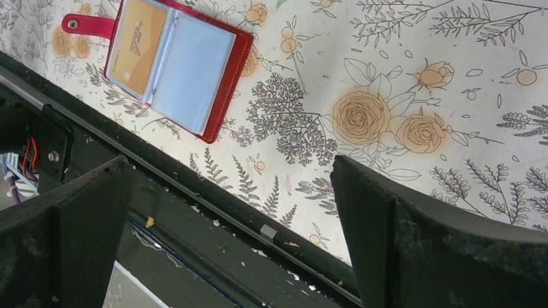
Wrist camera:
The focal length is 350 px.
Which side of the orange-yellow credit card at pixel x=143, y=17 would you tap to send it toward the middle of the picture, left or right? left
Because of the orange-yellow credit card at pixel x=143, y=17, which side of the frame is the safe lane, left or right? right
